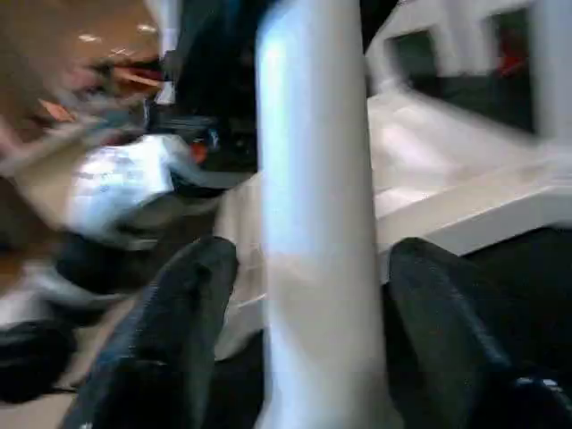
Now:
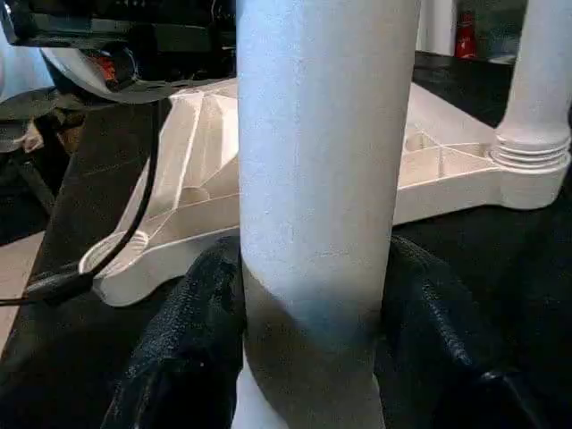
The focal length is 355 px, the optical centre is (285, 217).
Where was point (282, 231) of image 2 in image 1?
moved
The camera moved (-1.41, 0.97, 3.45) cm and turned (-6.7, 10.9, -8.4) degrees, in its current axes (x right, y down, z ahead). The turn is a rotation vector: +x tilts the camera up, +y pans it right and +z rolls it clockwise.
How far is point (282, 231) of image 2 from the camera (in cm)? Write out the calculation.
Same point in image 1: it moved, so can't triangulate
Depth by eye ≈ 7.8 cm
